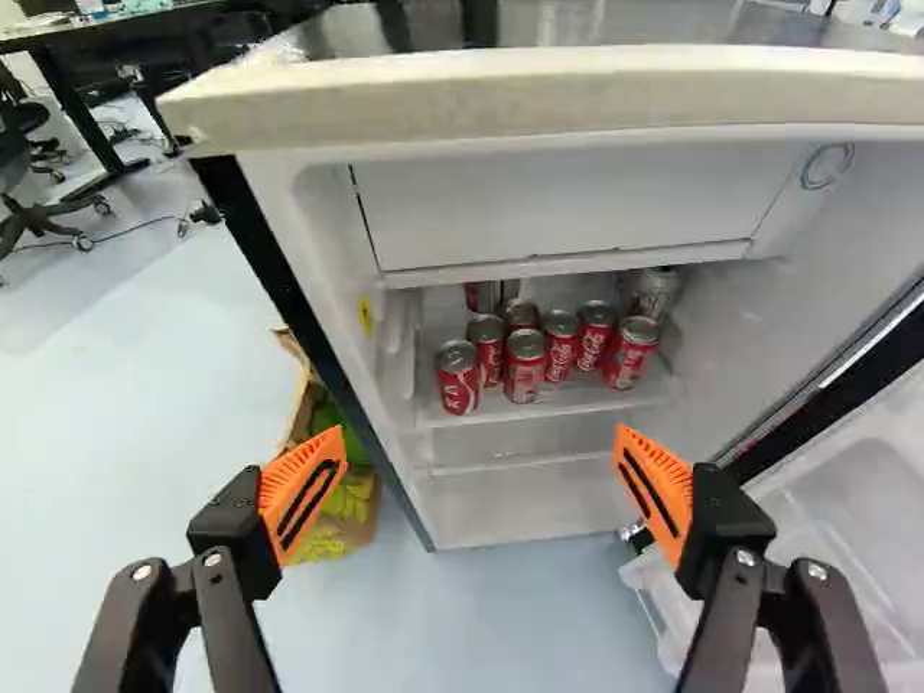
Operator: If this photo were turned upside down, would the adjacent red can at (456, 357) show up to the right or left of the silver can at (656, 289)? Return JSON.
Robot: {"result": "right"}
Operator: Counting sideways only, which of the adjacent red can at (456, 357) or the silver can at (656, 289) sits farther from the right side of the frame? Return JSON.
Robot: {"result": "the adjacent red can"}
